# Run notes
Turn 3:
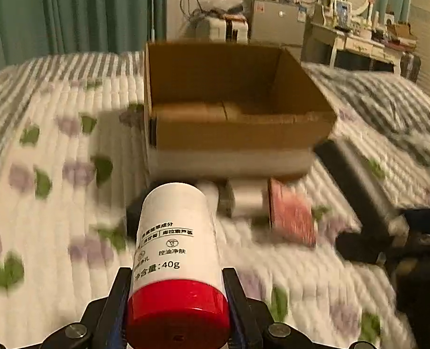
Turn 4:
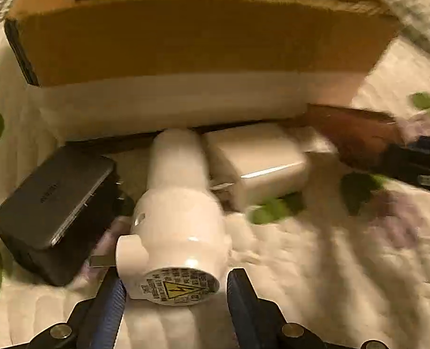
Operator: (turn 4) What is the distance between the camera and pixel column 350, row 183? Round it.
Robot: 0.19 metres
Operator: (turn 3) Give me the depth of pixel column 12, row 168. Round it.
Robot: 0.25 metres
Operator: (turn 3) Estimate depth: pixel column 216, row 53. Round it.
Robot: 0.42 metres
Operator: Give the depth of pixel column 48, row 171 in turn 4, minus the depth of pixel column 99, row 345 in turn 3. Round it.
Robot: 0.07 metres
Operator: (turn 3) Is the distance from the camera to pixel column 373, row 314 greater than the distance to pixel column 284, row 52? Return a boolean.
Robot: false
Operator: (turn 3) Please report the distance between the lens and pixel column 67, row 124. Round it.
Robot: 0.37 metres
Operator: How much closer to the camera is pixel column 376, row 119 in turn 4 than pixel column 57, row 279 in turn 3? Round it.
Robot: 0.06 metres
